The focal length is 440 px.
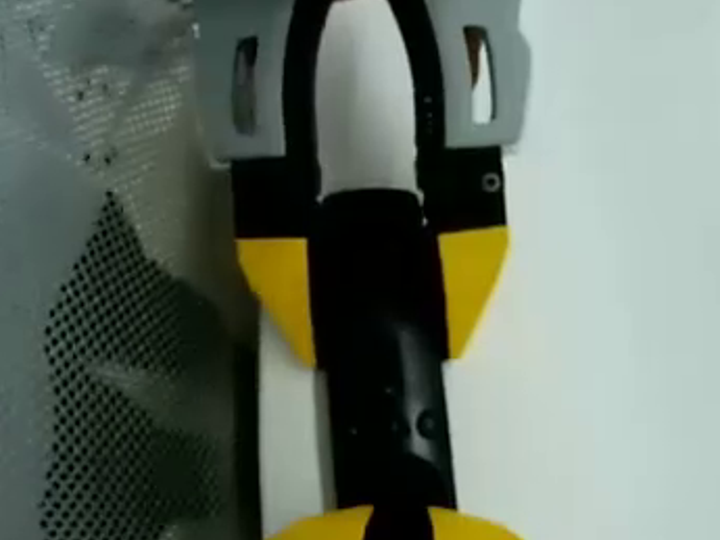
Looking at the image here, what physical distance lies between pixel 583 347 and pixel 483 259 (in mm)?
64

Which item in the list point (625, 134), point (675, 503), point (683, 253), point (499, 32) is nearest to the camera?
point (499, 32)

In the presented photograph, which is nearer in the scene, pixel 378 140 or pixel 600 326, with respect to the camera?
pixel 600 326

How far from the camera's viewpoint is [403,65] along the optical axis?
0.205 metres

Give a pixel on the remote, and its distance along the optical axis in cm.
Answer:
(385,405), 13.2 cm

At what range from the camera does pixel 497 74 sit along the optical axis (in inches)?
4.09

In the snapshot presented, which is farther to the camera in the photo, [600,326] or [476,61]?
[600,326]

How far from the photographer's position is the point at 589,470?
13.1cm

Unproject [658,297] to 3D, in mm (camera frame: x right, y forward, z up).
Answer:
(124, 154, -10)

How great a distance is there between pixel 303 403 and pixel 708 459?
6.47 inches

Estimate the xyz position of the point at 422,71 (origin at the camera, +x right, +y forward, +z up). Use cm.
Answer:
(1.6, 11.1, 5.4)

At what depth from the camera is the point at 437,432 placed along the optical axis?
0.428ft

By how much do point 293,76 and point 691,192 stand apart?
19.4 cm

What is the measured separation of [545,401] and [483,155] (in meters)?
0.089

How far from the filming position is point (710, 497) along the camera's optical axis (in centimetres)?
12.0

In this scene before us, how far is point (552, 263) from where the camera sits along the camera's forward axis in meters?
0.162

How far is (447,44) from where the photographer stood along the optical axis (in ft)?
0.333

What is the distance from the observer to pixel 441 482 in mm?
126
